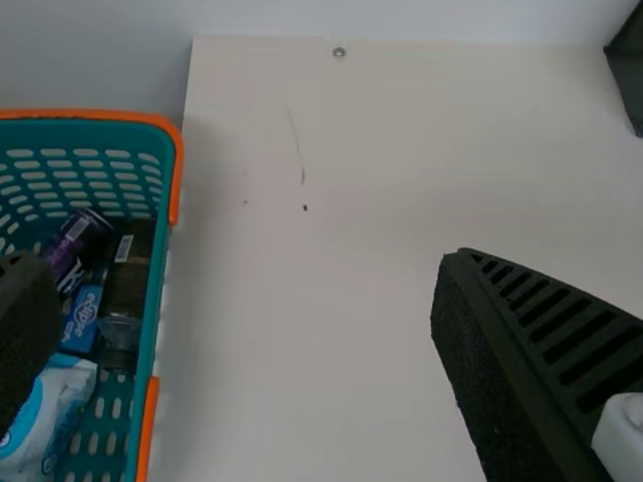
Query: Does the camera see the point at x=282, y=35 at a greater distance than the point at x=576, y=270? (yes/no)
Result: Yes
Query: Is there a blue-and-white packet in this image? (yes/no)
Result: Yes
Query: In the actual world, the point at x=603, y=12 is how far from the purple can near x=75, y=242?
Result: Approx. 636 mm
